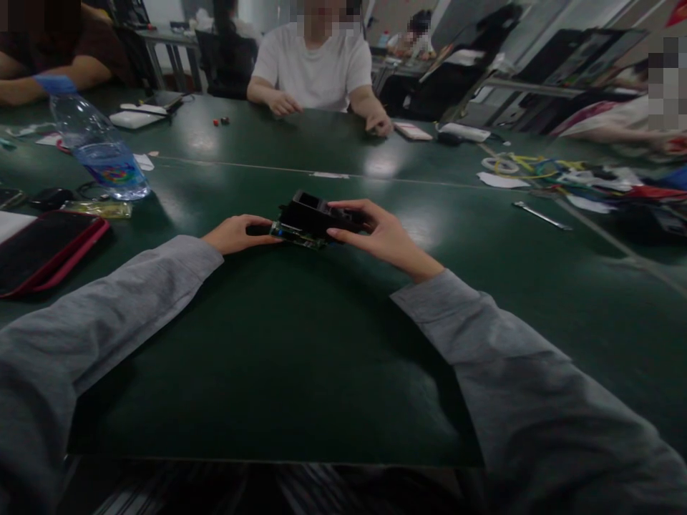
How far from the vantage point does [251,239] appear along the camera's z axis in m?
0.29

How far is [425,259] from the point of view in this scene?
27.8cm

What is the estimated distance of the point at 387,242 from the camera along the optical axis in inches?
10.94

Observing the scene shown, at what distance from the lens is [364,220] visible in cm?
31.2

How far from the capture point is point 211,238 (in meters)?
0.26

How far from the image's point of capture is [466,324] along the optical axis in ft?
0.86

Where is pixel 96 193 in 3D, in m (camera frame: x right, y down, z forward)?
(-0.472, -0.167, 0.321)

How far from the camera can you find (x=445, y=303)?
0.27 m

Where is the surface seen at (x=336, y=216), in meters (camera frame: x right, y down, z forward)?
(-0.012, -0.068, 0.281)

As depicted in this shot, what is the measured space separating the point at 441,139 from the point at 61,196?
1.08 m

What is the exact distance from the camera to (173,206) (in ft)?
11.09

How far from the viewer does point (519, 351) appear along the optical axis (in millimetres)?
239

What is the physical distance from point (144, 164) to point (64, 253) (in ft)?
1.11

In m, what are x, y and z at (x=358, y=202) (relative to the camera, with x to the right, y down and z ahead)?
(0.016, -0.090, 0.286)

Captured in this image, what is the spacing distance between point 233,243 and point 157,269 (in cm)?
9.8
